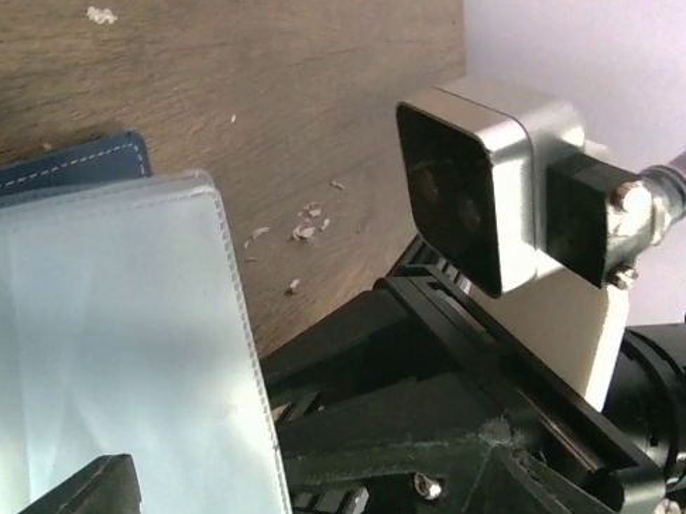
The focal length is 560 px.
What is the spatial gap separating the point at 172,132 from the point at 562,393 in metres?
0.130

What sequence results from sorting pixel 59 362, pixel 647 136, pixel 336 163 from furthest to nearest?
pixel 647 136 > pixel 336 163 > pixel 59 362

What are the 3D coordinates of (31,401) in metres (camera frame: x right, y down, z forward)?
(-0.059, 0.027, 0.099)

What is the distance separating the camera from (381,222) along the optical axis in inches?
13.56

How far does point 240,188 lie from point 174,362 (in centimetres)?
10.4

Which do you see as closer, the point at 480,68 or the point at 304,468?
the point at 304,468

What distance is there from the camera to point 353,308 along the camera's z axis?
0.165m

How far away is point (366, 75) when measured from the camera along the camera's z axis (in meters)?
0.313

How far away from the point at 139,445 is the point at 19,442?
0.022 metres

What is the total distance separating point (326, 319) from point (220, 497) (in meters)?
0.064

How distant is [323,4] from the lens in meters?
0.260

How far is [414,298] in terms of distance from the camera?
16.5 cm

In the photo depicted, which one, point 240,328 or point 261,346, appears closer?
point 240,328

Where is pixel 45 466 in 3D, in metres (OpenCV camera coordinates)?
(-0.058, 0.041, 0.102)

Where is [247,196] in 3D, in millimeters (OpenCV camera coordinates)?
(-35, -22, 204)

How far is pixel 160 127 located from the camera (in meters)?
0.160

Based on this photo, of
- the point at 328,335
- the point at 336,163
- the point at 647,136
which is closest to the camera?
the point at 328,335

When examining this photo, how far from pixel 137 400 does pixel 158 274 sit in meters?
0.026

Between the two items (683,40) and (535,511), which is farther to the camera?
(683,40)

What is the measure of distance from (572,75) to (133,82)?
533mm

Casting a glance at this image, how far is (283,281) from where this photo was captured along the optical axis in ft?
0.760

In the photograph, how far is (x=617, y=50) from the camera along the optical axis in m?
0.558

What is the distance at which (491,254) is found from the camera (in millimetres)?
125
